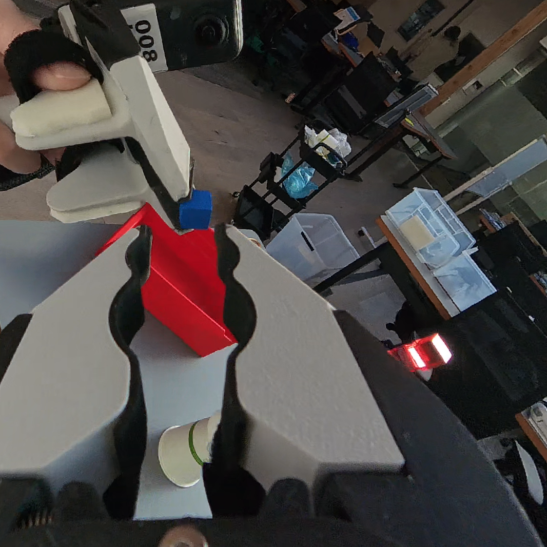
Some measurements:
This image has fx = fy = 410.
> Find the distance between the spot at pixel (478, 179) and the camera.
3673 millimetres
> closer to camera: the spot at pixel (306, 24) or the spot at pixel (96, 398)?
the spot at pixel (96, 398)
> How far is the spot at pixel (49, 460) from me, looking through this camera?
59 millimetres
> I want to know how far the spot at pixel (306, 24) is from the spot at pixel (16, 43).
4822 millimetres
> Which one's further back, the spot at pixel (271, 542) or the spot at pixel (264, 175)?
the spot at pixel (264, 175)
